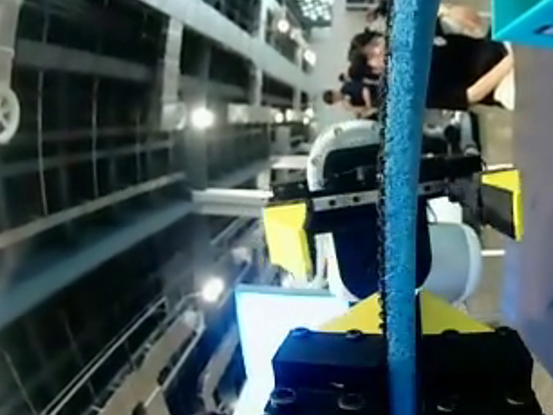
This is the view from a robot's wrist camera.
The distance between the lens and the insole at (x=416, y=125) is 0.2 feet.
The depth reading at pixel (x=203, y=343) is 23.9 feet.
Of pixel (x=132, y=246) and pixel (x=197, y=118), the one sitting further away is pixel (x=197, y=118).
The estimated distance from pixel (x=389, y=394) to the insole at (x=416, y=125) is 0.2 feet.
